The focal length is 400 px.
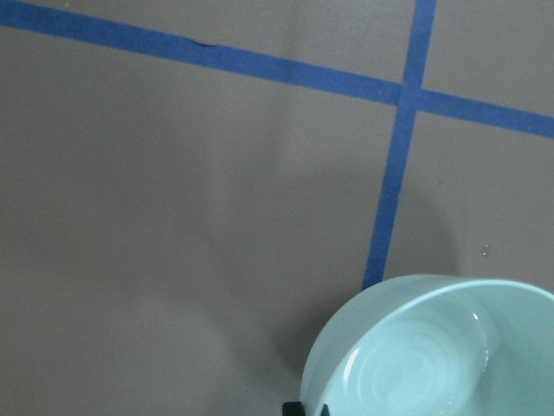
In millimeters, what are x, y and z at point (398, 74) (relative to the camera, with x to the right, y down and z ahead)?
(55, -60, 180)

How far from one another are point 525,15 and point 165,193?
18.4 centimetres

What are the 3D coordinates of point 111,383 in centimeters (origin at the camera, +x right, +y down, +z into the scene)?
(-7.5, 7.8, 18.1)

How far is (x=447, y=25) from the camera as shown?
0.591 feet

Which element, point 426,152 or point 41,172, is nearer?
point 41,172

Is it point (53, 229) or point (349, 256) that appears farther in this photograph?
point (349, 256)

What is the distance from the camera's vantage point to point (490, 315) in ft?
0.61

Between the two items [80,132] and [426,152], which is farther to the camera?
[426,152]

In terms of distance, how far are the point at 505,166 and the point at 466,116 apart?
0.03 m

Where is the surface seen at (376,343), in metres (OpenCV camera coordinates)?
(0.046, 0.062, 0.186)

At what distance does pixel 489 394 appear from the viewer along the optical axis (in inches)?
7.63

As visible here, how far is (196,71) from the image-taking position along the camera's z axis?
166mm

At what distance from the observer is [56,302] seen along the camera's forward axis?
0.17m

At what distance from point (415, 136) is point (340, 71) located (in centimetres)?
4.6

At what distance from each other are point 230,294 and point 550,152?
0.17 m

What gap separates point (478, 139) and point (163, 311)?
0.548 feet

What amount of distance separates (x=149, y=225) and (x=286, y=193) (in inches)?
2.40

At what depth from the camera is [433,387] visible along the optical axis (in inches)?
7.70

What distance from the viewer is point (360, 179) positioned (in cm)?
18.5

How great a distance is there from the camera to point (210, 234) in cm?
17.7

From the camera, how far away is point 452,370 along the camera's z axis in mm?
195
